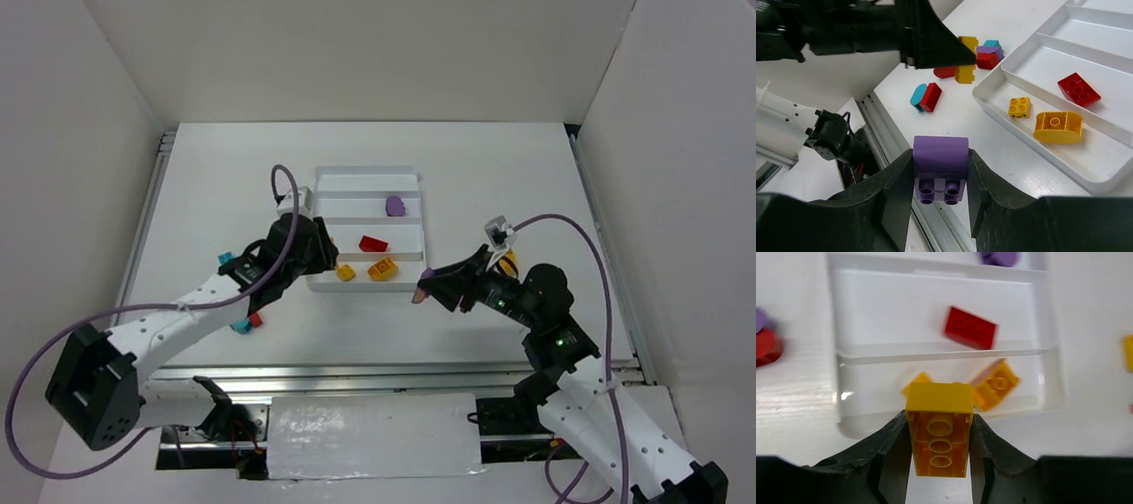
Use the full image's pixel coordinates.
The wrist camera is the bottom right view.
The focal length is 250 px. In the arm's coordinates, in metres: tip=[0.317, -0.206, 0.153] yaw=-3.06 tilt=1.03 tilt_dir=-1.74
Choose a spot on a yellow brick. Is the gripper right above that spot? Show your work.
Yellow brick: pixel (940, 402)
Where the gripper would land: (940, 418)
Gap right in the image ~ -0.009 m
Gap up in the image ~ 0.008 m
Image right, in the arm's axes = (cos(yaw), sin(yaw)) = (cos(-3.06), sin(-3.06)) = (-0.997, -0.082)
Image up, in the arm's axes = (-sin(yaw), cos(yaw)) = (0.082, -0.997)
Move = gap right * image right + gap up * image up = -0.009 * (-0.997, -0.082) + 0.008 * (0.082, -0.997) = (0.010, -0.007) m
New position = tip + move = (0.317, -0.206) + (0.010, -0.007) = (0.327, -0.213) m
Length of the move = sqrt(0.010**2 + (-0.007)**2) = 0.012 m
Lined up (within 0.02 m)? 0.012 < 0.02, so yes
